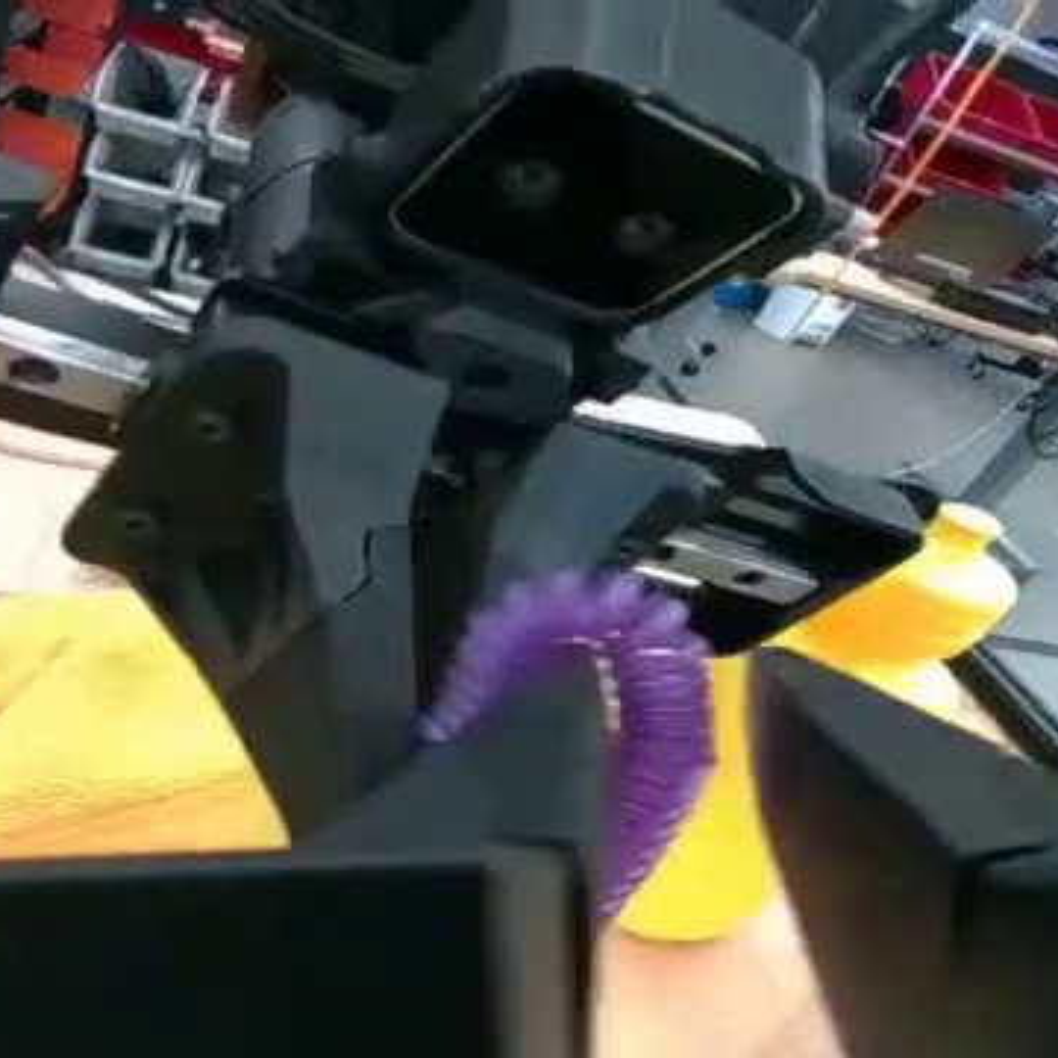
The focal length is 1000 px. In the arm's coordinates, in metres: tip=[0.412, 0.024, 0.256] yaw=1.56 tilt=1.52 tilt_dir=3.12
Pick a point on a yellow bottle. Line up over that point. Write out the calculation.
Yellow bottle: pixel (909, 621)
Where the gripper would land: (668, 695)
Error right in the image ≈ 0.101 m
Error up in the image ≈ 0.148 m
Image right, in the arm's axes = (cos(yaw), sin(yaw)) = (cos(1.56), sin(1.56)) = (0.011, 1.000)
Image up, in the arm's axes = (-sin(yaw), cos(yaw)) = (-1.000, 0.011)
Move = error right × image right + error up × image up = 0.101 × (0.011, 1.000) + 0.148 × (-1.000, 0.011) = (-0.147, 0.103) m
Goal = tip + move = (0.412, 0.024) + (-0.147, 0.103) = (0.265, 0.127) m
Length of the move = √((-0.147)² + 0.103²) = 0.179 m
Lined up before the move (within 0.02 m)? 0.179 ≥ 0.02, so no
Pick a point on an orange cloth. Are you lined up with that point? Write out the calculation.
Orange cloth: pixel (7, 730)
Where the gripper would land: (668, 695)
Error right in the image ≈ -0.131 m
Error up in the image ≈ 0.144 m (measured parallel to the ground, though from here the point appears below the landing spot)
Image right, in the arm's axes = (cos(yaw), sin(yaw)) = (cos(1.56), sin(1.56)) = (0.011, 1.000)
Image up, in the arm's axes = (-sin(yaw), cos(yaw)) = (-1.000, 0.011)
Move = error right × image right + error up × image up = -0.131 × (0.011, 1.000) + 0.144 × (-1.000, 0.011) = (-0.145, -0.129) m
Goal = tip + move = (0.412, 0.024) + (-0.145, -0.129) = (0.267, -0.105) m
Length of the move = √((-0.145)² + (-0.129)²) = 0.194 m
Lined up (within 0.02 m)? 0.194 ≥ 0.02, so no
